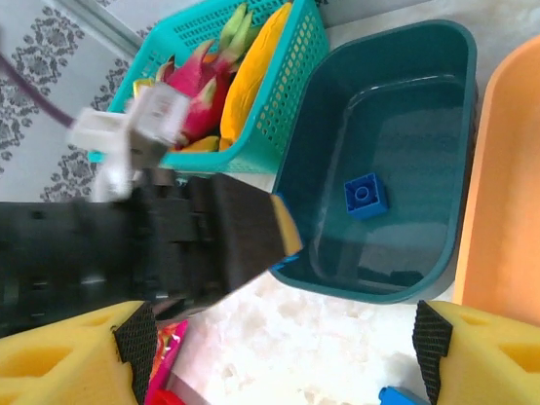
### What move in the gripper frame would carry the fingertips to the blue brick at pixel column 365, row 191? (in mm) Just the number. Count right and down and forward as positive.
[75, 93, 240]

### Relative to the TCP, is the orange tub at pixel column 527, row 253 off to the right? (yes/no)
yes

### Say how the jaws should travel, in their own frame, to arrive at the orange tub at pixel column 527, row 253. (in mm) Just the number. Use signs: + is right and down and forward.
[170, 92, 146]

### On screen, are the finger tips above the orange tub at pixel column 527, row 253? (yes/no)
no

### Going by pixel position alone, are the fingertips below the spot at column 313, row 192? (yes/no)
yes

